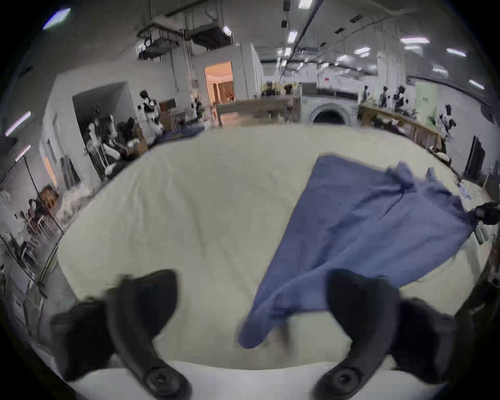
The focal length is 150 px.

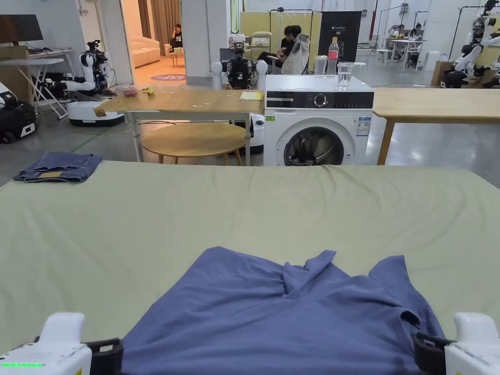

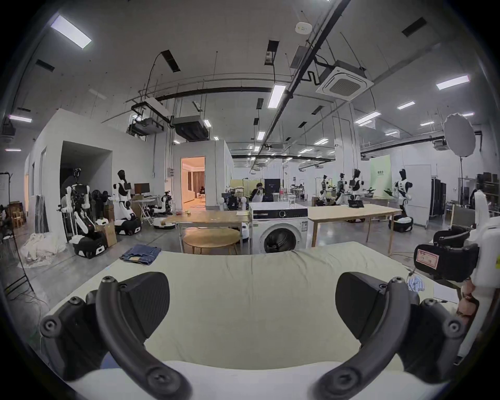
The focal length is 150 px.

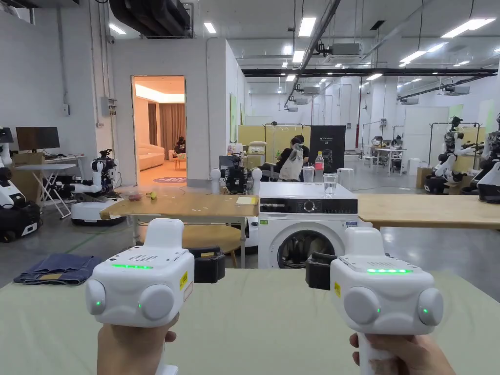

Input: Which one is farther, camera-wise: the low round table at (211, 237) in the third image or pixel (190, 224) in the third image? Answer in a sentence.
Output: Checking the low round table at (211, 237) in the third image against pixel (190, 224) in the third image, the farther from the camera turns out to be the low round table at (211, 237) in the third image.
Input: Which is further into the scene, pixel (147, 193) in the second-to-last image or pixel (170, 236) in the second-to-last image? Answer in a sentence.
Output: As for pixel (147, 193) in the second-to-last image and pixel (170, 236) in the second-to-last image, the farther away is pixel (147, 193) in the second-to-last image.
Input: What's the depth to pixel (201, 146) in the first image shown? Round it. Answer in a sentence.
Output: Pixel (201, 146) in the first image shown appears at a camera distance of 63cm.
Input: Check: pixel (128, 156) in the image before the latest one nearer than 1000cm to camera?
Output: yes
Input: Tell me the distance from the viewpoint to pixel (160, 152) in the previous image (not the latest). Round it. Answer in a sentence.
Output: Along the camera's viewing axis, pixel (160, 152) in the previous image (not the latest) is 523cm out.
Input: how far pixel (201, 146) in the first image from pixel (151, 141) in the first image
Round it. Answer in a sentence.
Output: A string stretched from pixel (201, 146) in the first image to pixel (151, 141) in the first image would measure 324cm.
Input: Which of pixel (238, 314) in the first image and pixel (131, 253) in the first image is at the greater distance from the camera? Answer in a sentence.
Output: Measured from the camera, the farther of pixel (238, 314) in the first image and pixel (131, 253) in the first image is pixel (131, 253) in the first image.
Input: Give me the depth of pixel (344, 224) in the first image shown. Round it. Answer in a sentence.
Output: Pixel (344, 224) in the first image shown sits 22cm from the camera.
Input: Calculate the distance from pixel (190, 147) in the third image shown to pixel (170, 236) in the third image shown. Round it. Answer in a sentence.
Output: Pixel (190, 147) in the third image shown and pixel (170, 236) in the third image shown are 450cm apart.
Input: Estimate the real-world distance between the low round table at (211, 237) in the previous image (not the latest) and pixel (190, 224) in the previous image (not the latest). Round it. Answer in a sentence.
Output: The vector from the low round table at (211, 237) in the previous image (not the latest) to pixel (190, 224) in the previous image (not the latest) has a length of 45cm.
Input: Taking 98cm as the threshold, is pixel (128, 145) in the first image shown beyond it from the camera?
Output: yes
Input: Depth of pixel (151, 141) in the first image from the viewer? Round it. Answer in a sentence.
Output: The estimated depth of pixel (151, 141) in the first image from the camera is 280cm.
